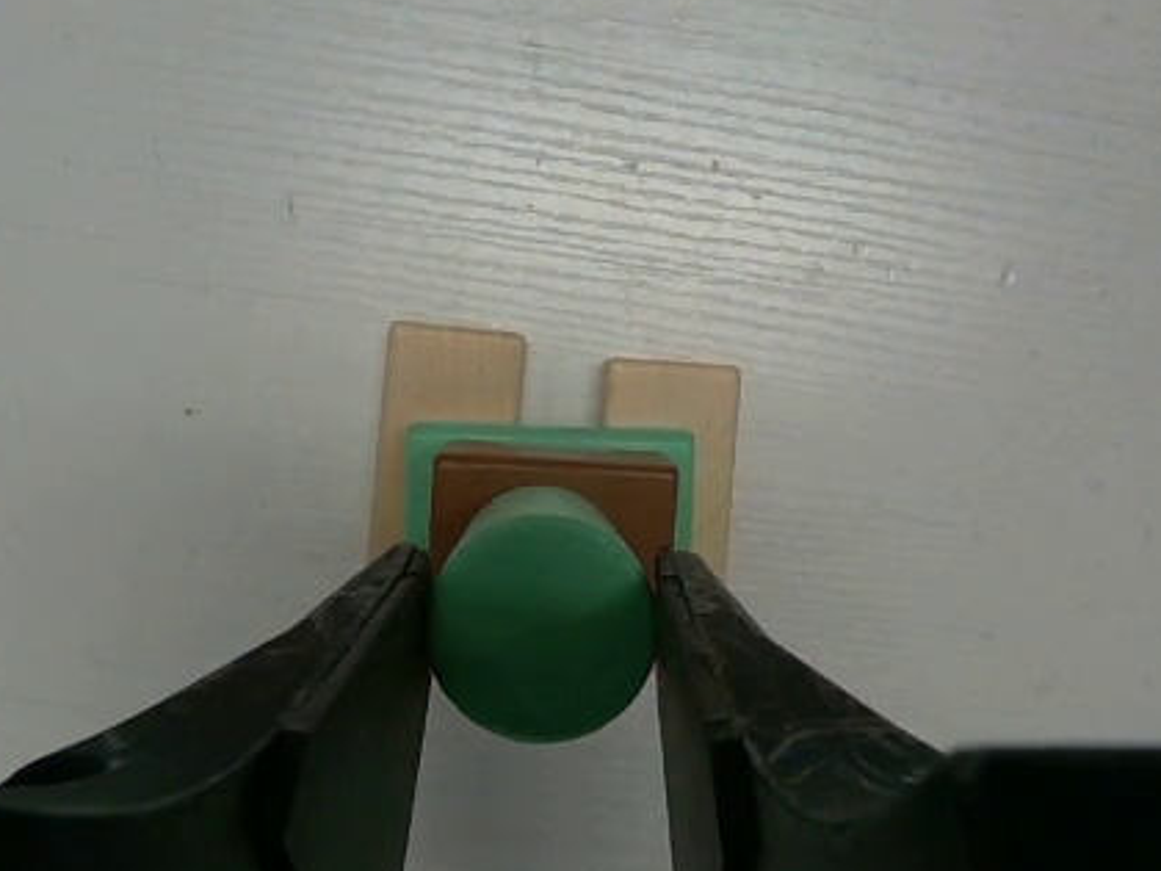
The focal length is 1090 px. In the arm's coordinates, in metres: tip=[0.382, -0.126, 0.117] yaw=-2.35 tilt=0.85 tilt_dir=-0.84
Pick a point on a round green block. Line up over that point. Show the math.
Round green block: pixel (543, 595)
Where the gripper would land: (542, 574)
Gap right in the picture: about 0.001 m
Gap up in the picture: about -0.001 m
Picture right, in the arm's axes = (cos(yaw), sin(yaw)) = (cos(-2.35), sin(-2.35)) = (-0.703, -0.711)
Picture up, in the arm's axes = (-sin(yaw), cos(yaw)) = (0.711, -0.703)
Move = gap right * picture right + gap up * picture up = 0.001 * (-0.703, -0.711) + (-0.001) * (0.711, -0.703) = (-0.001, 0.000) m
Target = tip + move = (0.382, -0.126) + (-0.001, 0.000) = (0.381, -0.126) m
Length of the move = sqrt((-0.001)^2 + 0.000^2) = 0.001 m
Lined up to begin with (within 0.02 m)? 0.001 < 0.02, so yes
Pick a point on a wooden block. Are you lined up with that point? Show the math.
Wooden block: pixel (446, 371)
Where the gripper would land: (542, 574)
Gap right in the picture: about -0.019 m
Gap up in the picture: about 0.031 m
Picture right, in the arm's axes = (cos(yaw), sin(yaw)) = (cos(-2.35), sin(-2.35)) = (-0.703, -0.711)
Picture up, in the arm's axes = (-sin(yaw), cos(yaw)) = (0.711, -0.703)
Move = gap right * picture right + gap up * picture up = -0.019 * (-0.703, -0.711) + 0.031 * (0.711, -0.703) = (0.035, -0.008) m
Target = tip + move = (0.382, -0.126) + (0.035, -0.008) = (0.417, -0.134) m
Length of the move = sqrt(0.035^2 + (-0.008)^2) = 0.036 m
Lined up (within 0.02 m)? 0.036 >= 0.02, so no
